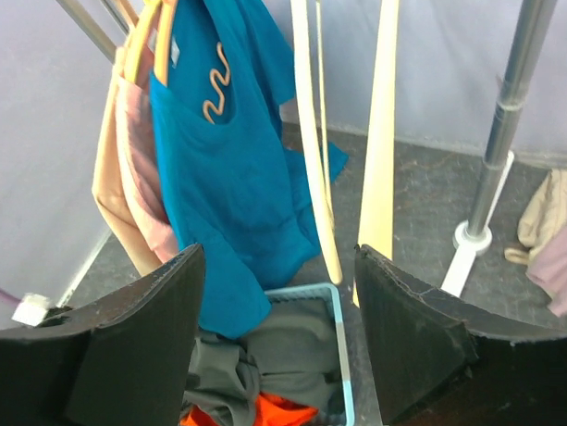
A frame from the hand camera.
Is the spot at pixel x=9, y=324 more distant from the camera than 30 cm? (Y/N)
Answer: Y
